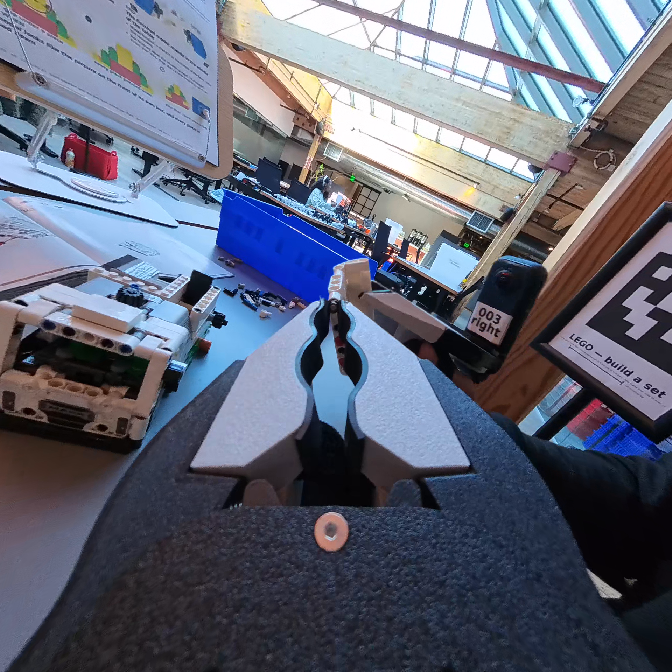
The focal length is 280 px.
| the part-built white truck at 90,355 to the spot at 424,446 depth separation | 81 mm |
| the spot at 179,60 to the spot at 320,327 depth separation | 328 mm |
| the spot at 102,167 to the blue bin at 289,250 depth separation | 2588 mm |
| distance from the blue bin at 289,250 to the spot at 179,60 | 336 mm |
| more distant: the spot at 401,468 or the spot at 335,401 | The spot at 335,401 |
